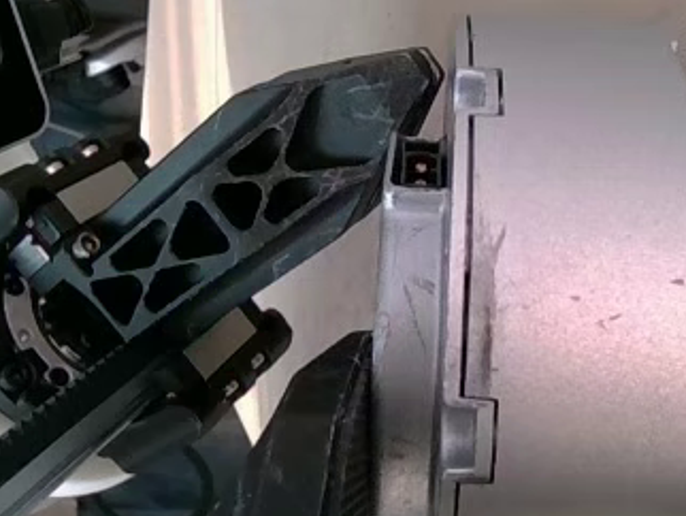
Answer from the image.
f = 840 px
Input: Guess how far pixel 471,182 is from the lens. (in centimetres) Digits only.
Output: 8.1
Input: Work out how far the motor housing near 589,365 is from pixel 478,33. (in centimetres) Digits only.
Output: 4.1
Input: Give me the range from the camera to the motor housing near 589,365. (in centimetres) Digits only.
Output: 7.4
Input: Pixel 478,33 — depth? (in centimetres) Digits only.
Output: 9.4
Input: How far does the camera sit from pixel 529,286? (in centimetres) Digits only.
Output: 7.6
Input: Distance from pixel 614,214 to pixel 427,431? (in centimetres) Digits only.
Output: 2.9
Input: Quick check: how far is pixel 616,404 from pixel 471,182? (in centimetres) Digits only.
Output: 2.5
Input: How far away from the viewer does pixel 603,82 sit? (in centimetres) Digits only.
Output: 8.6
